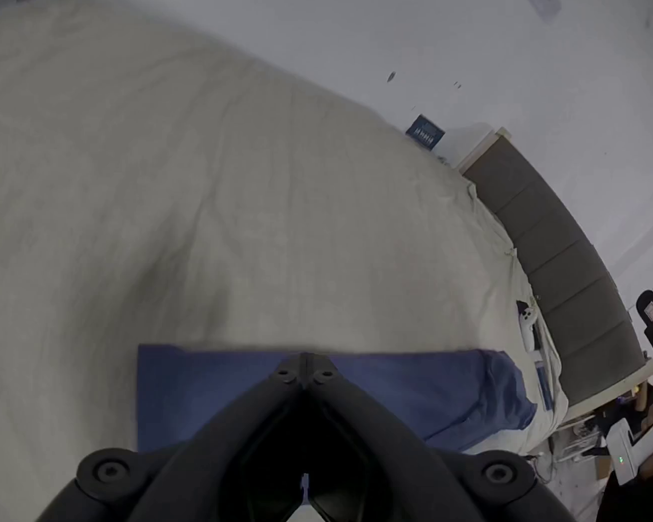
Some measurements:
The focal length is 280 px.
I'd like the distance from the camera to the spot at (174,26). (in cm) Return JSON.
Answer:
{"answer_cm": 58.5}
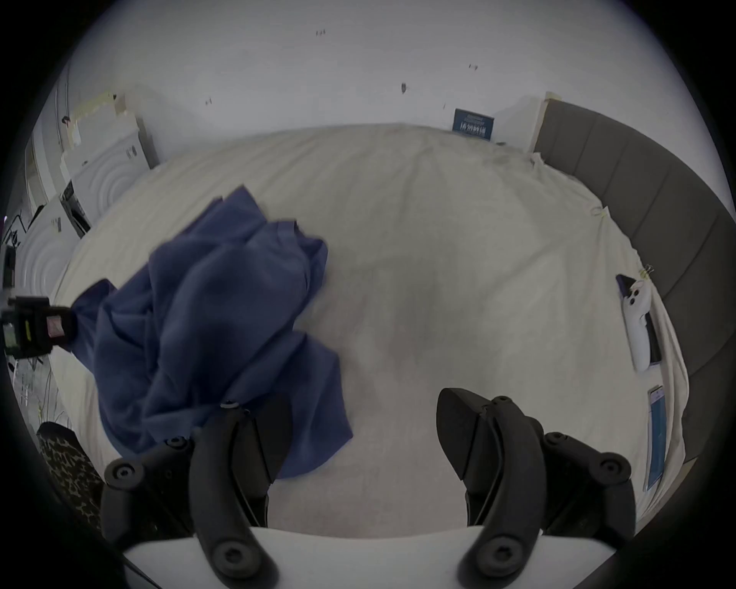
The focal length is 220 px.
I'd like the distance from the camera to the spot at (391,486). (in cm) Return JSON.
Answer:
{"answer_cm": 10.3}
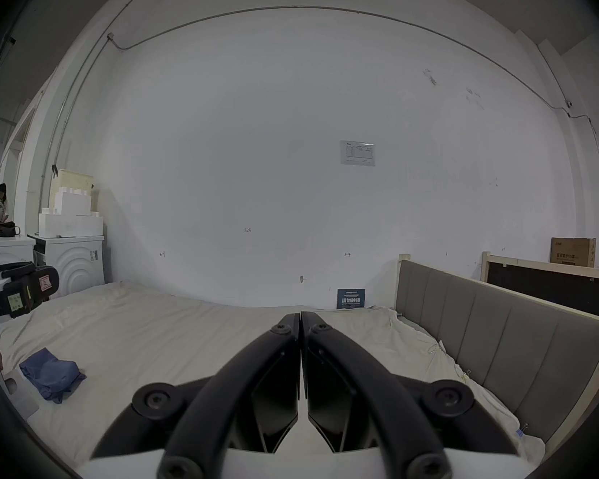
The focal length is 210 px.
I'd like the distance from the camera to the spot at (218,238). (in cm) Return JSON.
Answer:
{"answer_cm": 122.1}
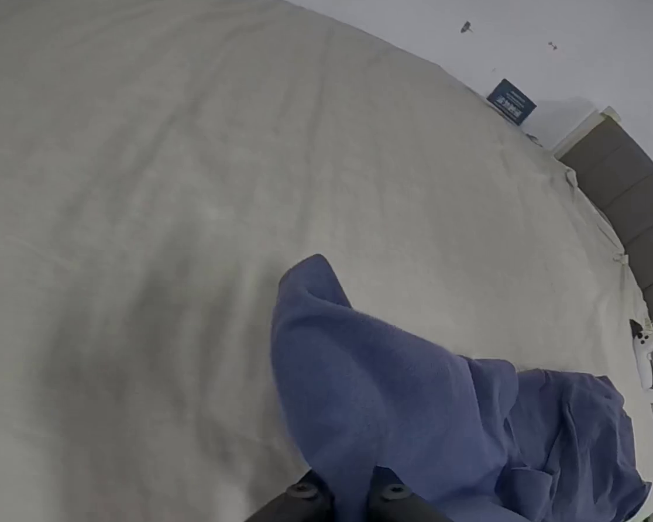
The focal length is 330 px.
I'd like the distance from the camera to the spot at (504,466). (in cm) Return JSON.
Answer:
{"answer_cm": 18.2}
